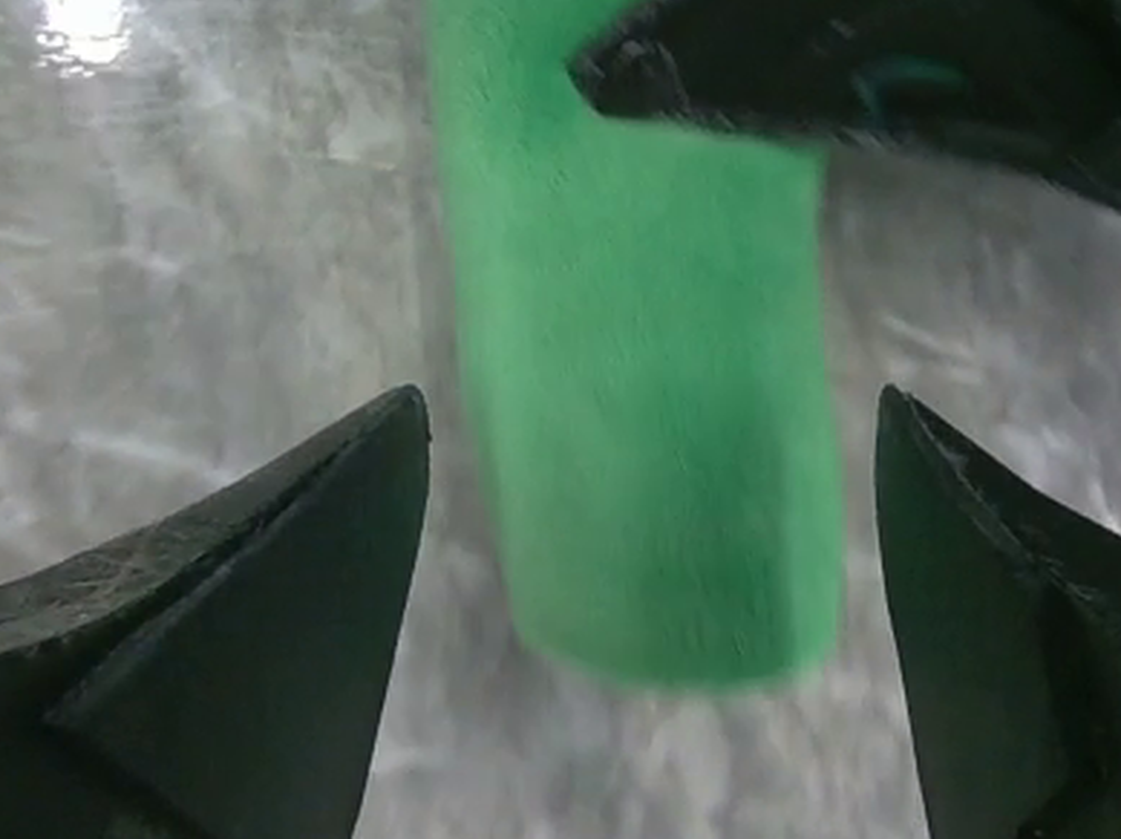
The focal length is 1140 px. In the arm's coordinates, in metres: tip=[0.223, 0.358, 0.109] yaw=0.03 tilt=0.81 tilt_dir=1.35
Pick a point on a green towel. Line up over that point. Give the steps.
Green towel: at (641, 298)
Where the gripper would land: (578, 352)
Error right in the image ~ 0.011 m
Error up in the image ~ 0.011 m
Image right, in the arm's axes = (cos(yaw), sin(yaw)) = (cos(0.03), sin(0.03)) = (1.000, 0.030)
Image up, in the arm's axes = (-sin(yaw), cos(yaw)) = (-0.030, 1.000)
Move = error right * image right + error up * image up = 0.011 * (1.000, 0.030) + 0.011 * (-0.030, 1.000) = (0.011, 0.011) m
Goal = tip + move = (0.223, 0.358) + (0.011, 0.011) = (0.234, 0.369) m
Distance to move = sqrt(0.011**2 + 0.011**2) = 0.016 m
Lined up before moving (within 0.02 m)? 0.016 < 0.02, so yes
